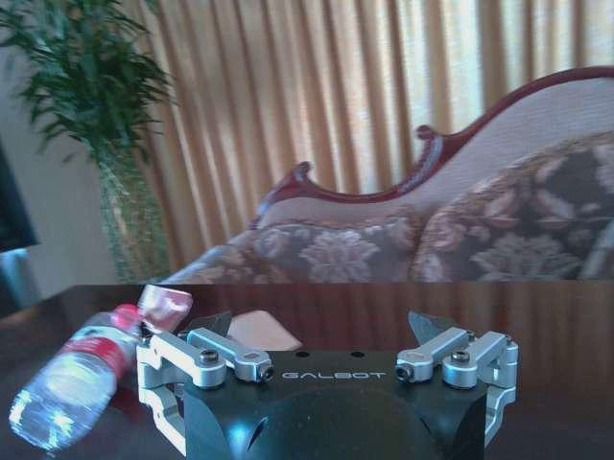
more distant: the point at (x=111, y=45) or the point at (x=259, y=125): point at (x=259, y=125)
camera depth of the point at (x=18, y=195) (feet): 6.7
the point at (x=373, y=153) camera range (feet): 7.1
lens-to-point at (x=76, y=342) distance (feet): 1.2
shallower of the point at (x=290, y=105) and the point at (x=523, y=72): point at (x=523, y=72)
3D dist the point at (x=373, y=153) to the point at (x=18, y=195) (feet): 6.5
